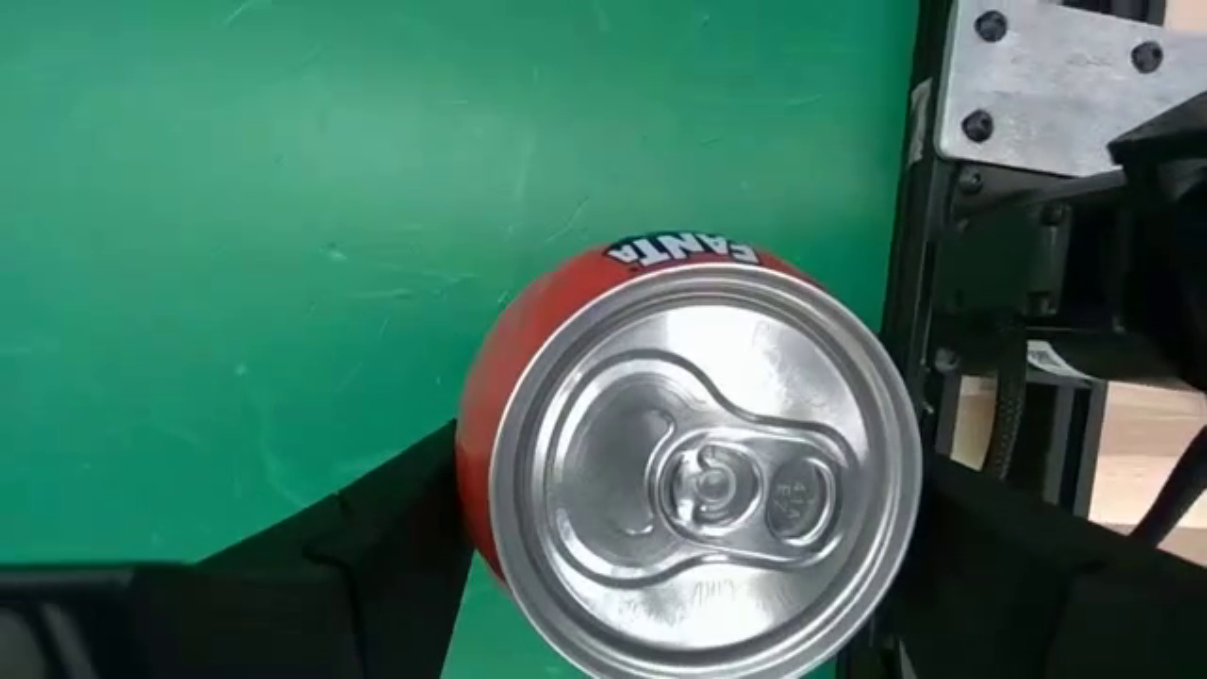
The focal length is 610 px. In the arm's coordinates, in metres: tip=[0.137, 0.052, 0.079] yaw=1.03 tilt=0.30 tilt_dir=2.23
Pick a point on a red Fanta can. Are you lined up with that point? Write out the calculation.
Red Fanta can: pixel (689, 480)
Going straight down, the gripper lands at: (671, 448)
Offset right in the picture ~ -0.005 m (as if seen from straight overhead; perspective puts the point's pixel right of the landing spot)
Offset up in the picture ~ 0.004 m
Picture right, in the arm's axes = (cos(yaw), sin(yaw)) = (cos(1.03), sin(1.03)) = (0.515, 0.857)
Picture up, in the arm's axes = (-sin(yaw), cos(yaw)) = (-0.857, 0.515)
Move = offset right * picture right + offset up * picture up = -0.005 * (0.515, 0.857) + 0.004 * (-0.857, 0.515) = (-0.006, -0.002) m
Target = tip + move = (0.137, 0.052) + (-0.006, -0.002) = (0.131, 0.050) m
Length of the move = sqrt((-0.006)**2 + (-0.002)**2) = 0.006 m
Lined up (within 0.02 m)? 0.006 < 0.02, so yes
